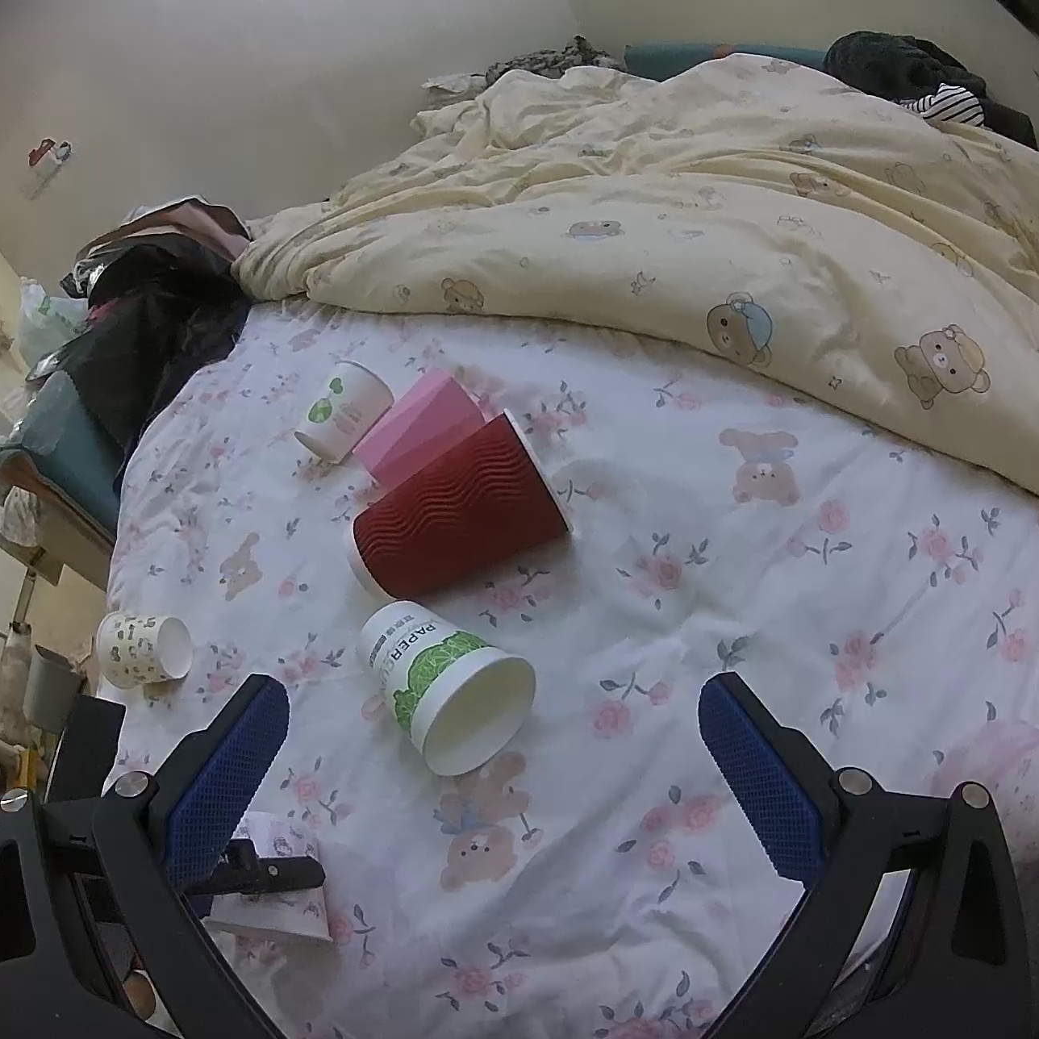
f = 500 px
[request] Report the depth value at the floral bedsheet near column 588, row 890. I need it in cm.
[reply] 18.8
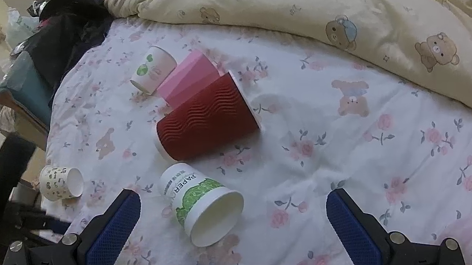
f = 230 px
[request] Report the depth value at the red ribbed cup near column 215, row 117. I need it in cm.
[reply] 25.9
